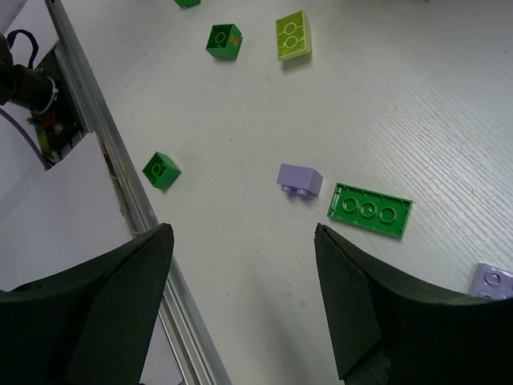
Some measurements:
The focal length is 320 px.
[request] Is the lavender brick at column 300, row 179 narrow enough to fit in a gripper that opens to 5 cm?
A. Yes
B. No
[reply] A. Yes
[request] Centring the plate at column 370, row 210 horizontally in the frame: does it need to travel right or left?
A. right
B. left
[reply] B. left
